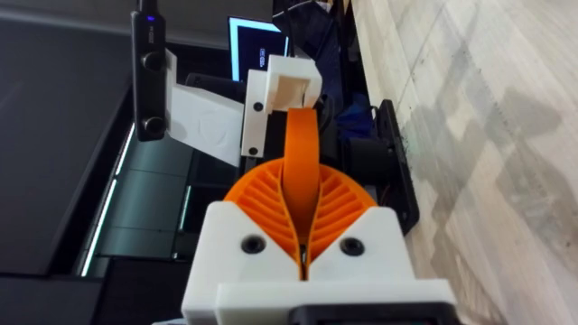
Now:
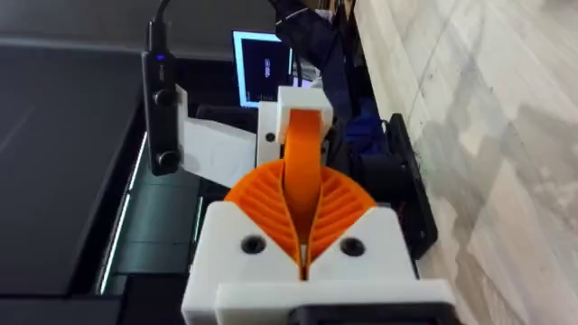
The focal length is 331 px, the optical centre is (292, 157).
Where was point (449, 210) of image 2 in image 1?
[430, 192]
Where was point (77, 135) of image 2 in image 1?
[64, 115]
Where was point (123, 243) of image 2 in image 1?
[107, 228]
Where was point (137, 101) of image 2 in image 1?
[127, 85]
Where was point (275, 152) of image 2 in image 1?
[262, 122]
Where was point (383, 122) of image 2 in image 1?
[373, 108]
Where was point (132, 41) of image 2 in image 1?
[122, 21]
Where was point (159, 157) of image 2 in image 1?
[145, 122]
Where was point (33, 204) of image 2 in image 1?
[15, 182]
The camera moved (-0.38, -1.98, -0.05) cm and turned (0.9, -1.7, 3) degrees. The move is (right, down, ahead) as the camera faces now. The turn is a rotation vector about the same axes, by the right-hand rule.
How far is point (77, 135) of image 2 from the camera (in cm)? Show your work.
Match in image 1: (64, 115)
Lens distortion: small
Corrected for the turn = (64, 115) rotated by (-0.9, 1.7, -3) degrees = (77, 133)
Parallax in y = 133 - 135 = -2 px, too small to triangulate
Depth ~ 269.2 cm
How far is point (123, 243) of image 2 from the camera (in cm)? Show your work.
Match in image 1: (107, 228)
Lens distortion: small
Corrected for the turn = (107, 228) rotated by (-0.9, 1.7, -3) degrees = (123, 242)
Parallax in y = 242 - 243 = -1 px, too small to triangulate
Depth ~ 372.9 cm
